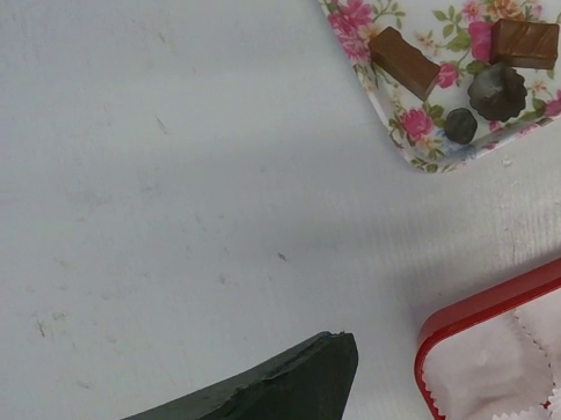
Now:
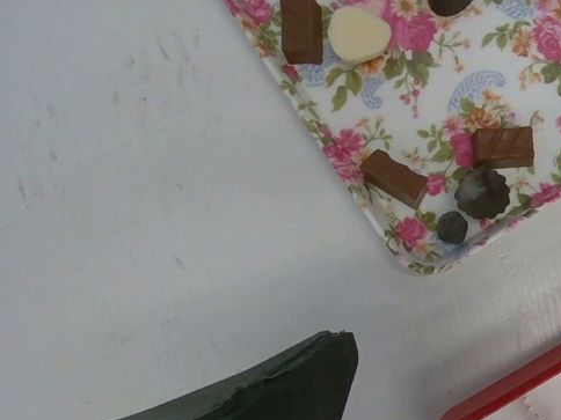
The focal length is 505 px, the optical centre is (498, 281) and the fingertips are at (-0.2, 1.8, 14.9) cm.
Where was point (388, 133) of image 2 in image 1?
[401, 9]
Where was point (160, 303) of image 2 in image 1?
[140, 168]
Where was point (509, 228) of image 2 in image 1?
[520, 134]
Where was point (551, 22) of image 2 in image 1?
out of view
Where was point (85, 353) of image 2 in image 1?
[58, 212]
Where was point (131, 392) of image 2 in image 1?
[109, 260]
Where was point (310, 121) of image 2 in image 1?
out of view
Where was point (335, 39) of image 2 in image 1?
out of view
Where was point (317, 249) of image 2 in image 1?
[313, 130]
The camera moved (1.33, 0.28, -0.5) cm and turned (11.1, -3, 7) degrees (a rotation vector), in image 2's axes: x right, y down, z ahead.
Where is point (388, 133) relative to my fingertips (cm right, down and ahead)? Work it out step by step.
In image 1: (401, 9)
Lens distortion: small, but the point shifts too little to triangulate reliably
Depth ≈ 29.7 cm
Right of the camera = (x - centre x) * depth / focal length = (388 - 498) * 29.7 / 505 = -6.5 cm
Down from the camera = (y - centre y) * depth / focal length = (133 - 281) * 29.7 / 505 = -8.7 cm
From the fingertips = (right, down, depth) - fingertips = (-6.5, -8.7, 29.7) - (-0.2, 1.8, 14.9) = (-6.3, -10.5, 14.8) cm
Is that point where the fingertips would close? no
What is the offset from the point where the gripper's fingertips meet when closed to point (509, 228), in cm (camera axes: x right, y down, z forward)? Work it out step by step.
In image 1: (520, 134)
Lens distortion: small
With the camera's turn undone = (520, 134) rotated by (-11.1, 3, -7) degrees = (534, 232)
Parallax in x = 534 - 509 = 25 px
Pixels from centre = 534 - 498 = 36 px
Depth = (focal length * move right - pixels from centre * move ahead) / parallax = (505 * 1.33 - 36 * (-0.5)) / 25 = (671.65 - (-18)) / 25 = 689.65 / 25 = 27.6 cm
Right of the camera = (x - centre x) * depth / focal length = (509 - 498) * 27.6 / 505 = 0.6 cm
Down from the camera = (y - centre y) * depth / focal length = (228 - 281) * 27.6 / 505 = -2.9 cm
From the fingertips = (right, down, depth) - fingertips = (0.6, -2.9, 27.6) - (-0.2, 1.8, 14.9) = (0.8, -4.7, 12.7) cm
Is that point where the fingertips would close? no
